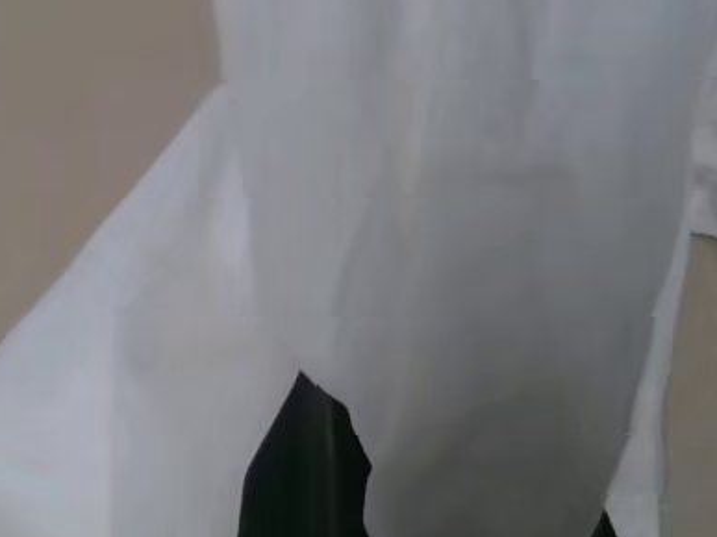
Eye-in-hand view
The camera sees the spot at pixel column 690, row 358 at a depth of 16 cm.
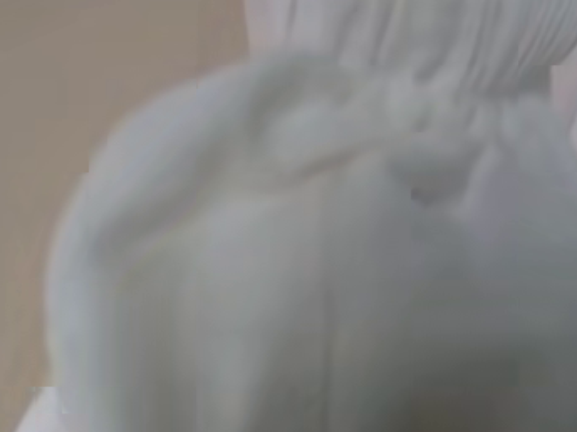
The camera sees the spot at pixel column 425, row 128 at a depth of 7 cm.
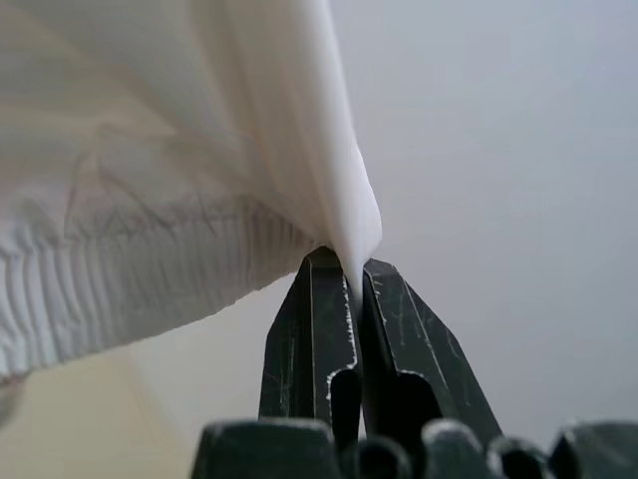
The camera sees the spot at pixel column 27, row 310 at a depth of 9 cm.
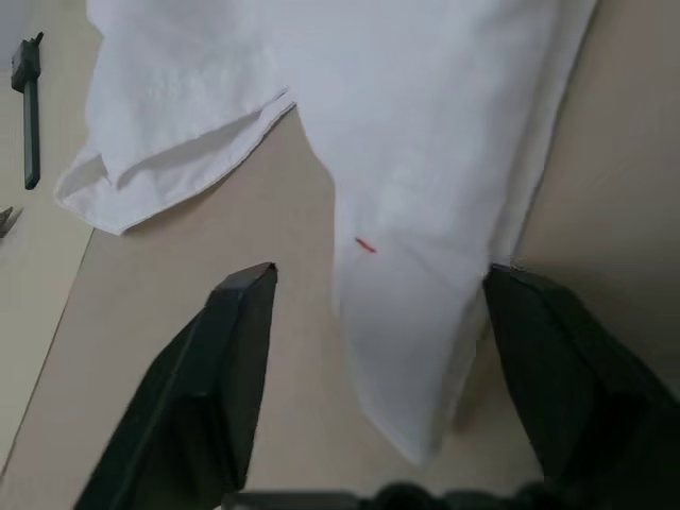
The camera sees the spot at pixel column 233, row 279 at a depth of 9 cm.
